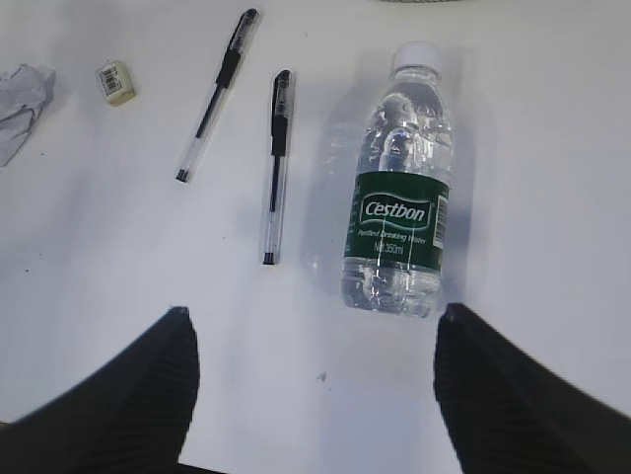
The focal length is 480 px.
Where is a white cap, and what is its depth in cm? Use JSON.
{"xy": [417, 53], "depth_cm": 31.5}
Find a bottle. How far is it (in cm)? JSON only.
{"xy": [392, 251], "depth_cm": 27.7}
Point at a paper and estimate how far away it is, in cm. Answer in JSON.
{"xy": [25, 86], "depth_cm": 43.7}
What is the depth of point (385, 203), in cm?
28.3
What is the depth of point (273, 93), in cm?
37.3
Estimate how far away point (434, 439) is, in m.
0.31
